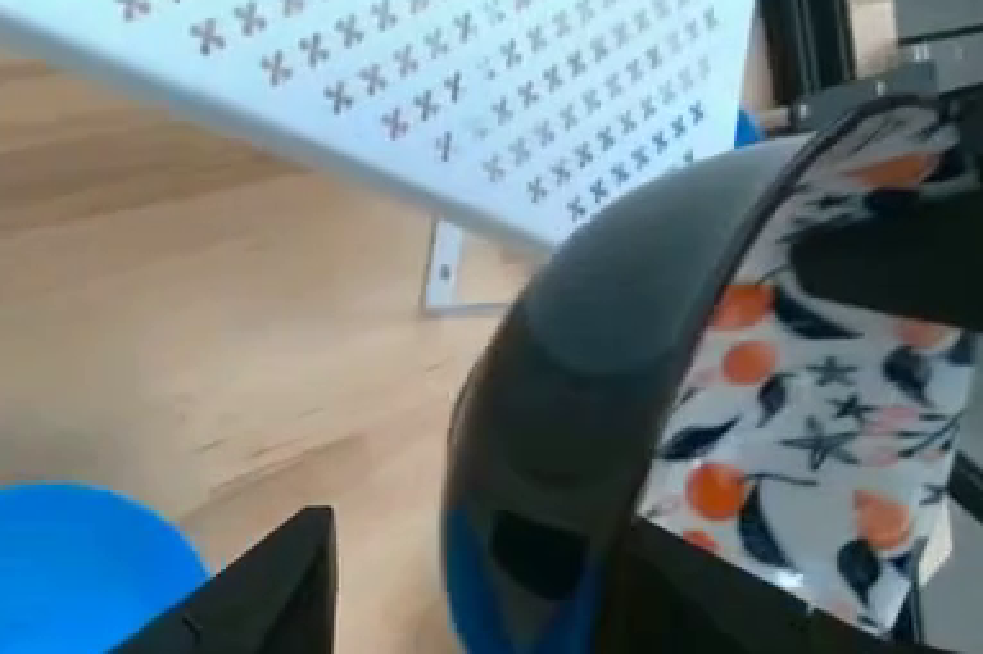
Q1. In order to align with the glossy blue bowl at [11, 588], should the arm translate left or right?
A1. Left, I think.

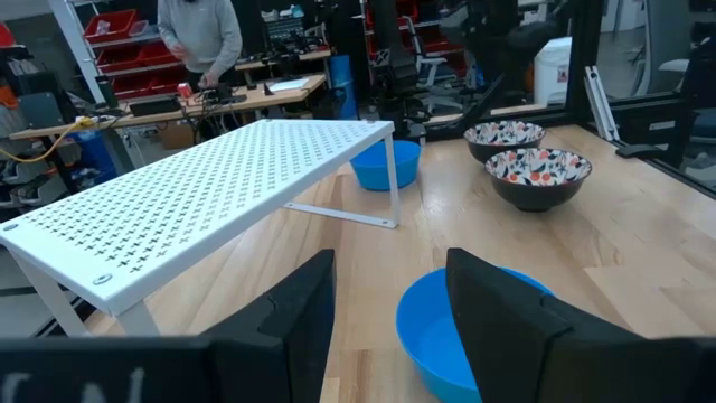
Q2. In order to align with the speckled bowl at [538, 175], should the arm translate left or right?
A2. Right, I think.

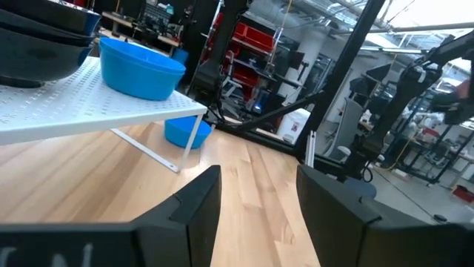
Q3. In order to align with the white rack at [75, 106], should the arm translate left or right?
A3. Left, I think.

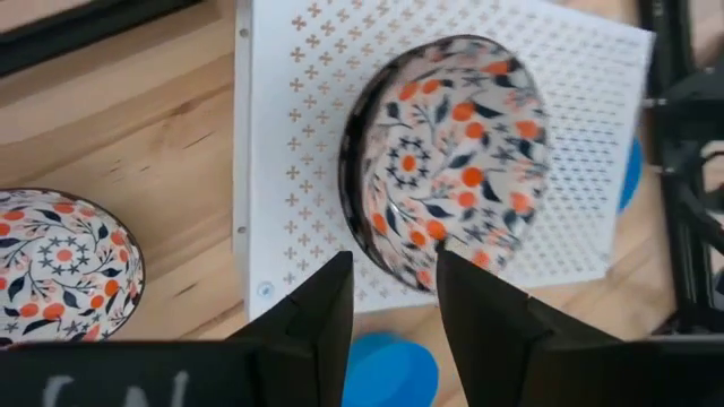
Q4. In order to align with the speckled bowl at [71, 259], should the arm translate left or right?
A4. Left, I think.

